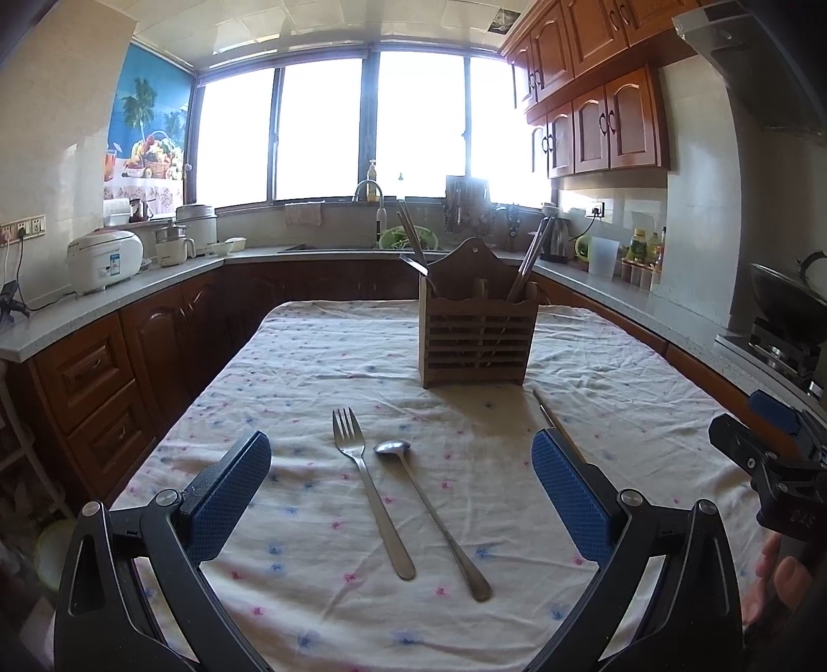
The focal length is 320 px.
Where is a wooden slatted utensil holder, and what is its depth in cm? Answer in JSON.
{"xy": [475, 339], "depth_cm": 38.5}
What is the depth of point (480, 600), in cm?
14.5
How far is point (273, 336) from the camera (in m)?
0.554
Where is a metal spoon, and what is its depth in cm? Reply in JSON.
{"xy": [480, 591], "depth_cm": 15.2}
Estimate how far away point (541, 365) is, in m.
0.466
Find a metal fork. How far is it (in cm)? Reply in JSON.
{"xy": [349, 437], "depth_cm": 30.2}
